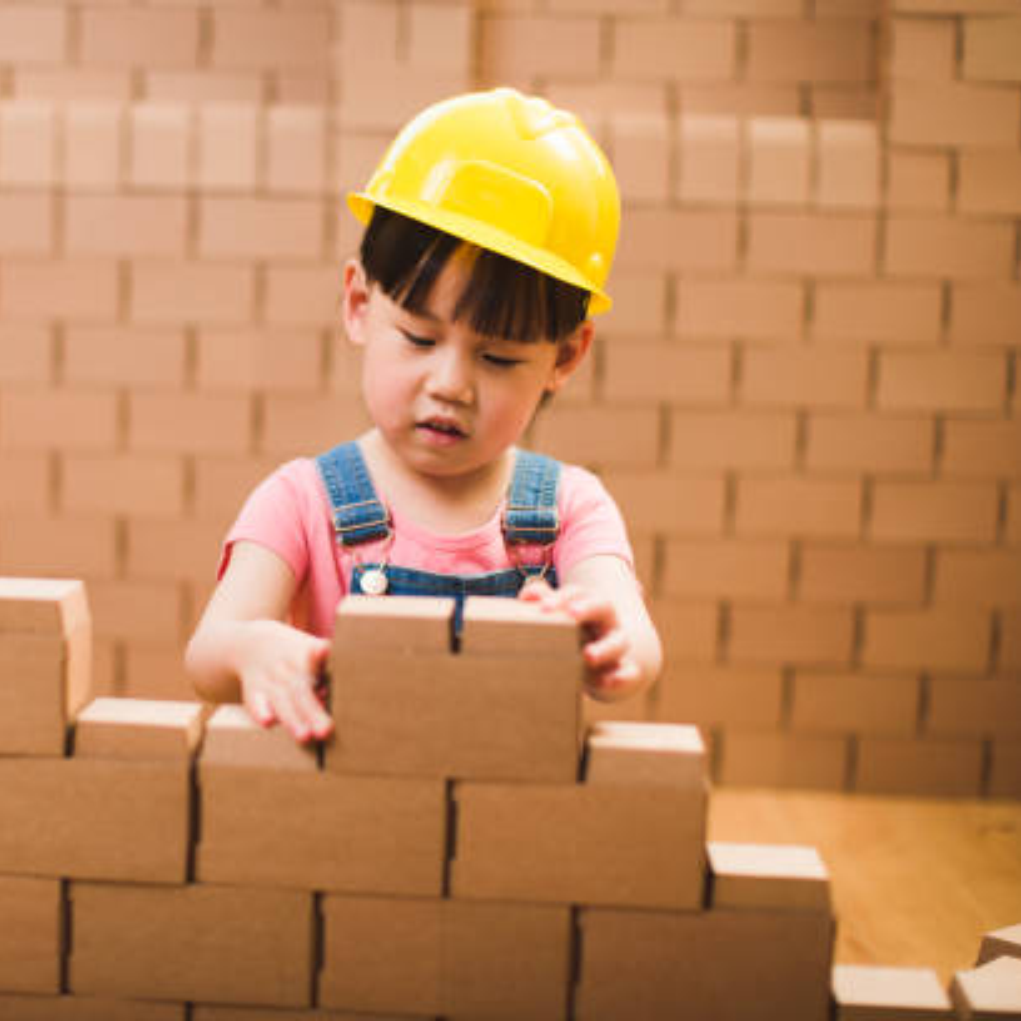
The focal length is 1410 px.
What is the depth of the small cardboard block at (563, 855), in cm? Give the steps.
Edge pixels: (455, 840), (706, 850)
Physical span ≈ 22.6 cm
Span in pixels = √((706 - 455)² + (850 - 840)²) = 251 px
Depth = focal length × physical span / span in pixels = 1410 × 22.6 / 251 = 127.0 cm
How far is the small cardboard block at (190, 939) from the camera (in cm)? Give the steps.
Edge pixels: (68, 936), (313, 950)
Physical span ≈ 22.9 cm
Span in pixels = √((313 - 68)² + (950 - 936)²) = 245 px
Depth = focal length × physical span / span in pixels = 1410 × 22.9 / 245 = 131.8 cm
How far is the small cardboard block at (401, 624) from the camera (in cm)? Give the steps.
Edge pixels: (334, 621), (452, 626)
Physical span ≈ 10.5 cm
Span in pixels = √((452 - 334)² + (626 - 621)²) = 118 px
Depth = focal length × physical span / span in pixels = 1410 × 10.5 / 118 = 125.5 cm
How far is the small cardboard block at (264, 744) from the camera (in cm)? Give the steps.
Edge pixels: (199, 757), (319, 763)
Physical span ≈ 11.1 cm
Span in pixels = √((319 - 199)² + (763 - 757)²) = 120 px
Depth = focal length × physical span / span in pixels = 1410 × 11.1 / 120 = 130.4 cm
